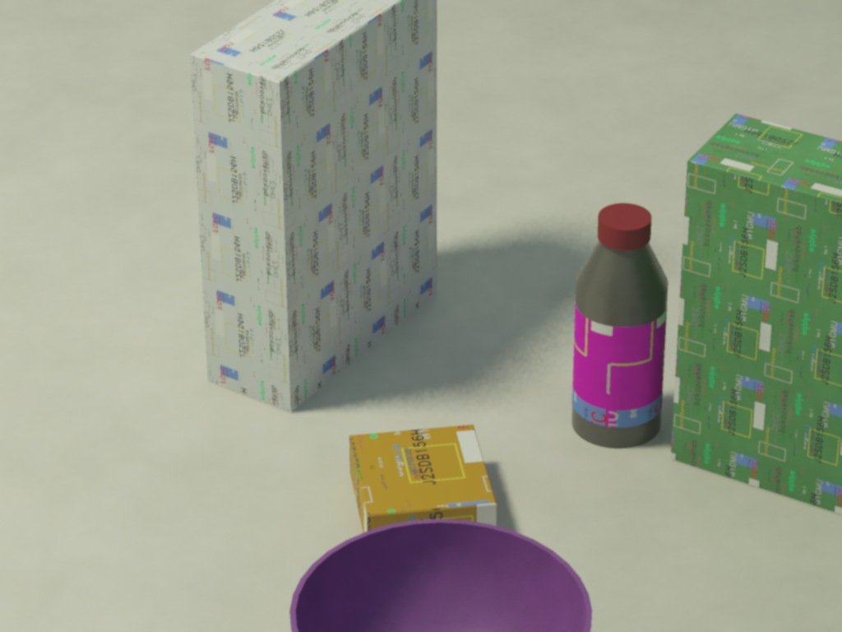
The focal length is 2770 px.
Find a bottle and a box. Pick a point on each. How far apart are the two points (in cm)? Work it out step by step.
Bottle: pixel (619, 333), depth ≈ 155.8 cm
Box: pixel (314, 188), depth ≈ 157.8 cm
Offset across the image ≈ 19.1 cm
Depth offset = 157.8 - 155.8 = 2.0 cm
Straight-line distance = √(offset across the image² + depth offset²) = √(19.1² + 2.0²) = 19.2 cm
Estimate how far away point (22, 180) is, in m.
1.863
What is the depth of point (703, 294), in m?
1.522
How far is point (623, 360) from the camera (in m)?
1.567
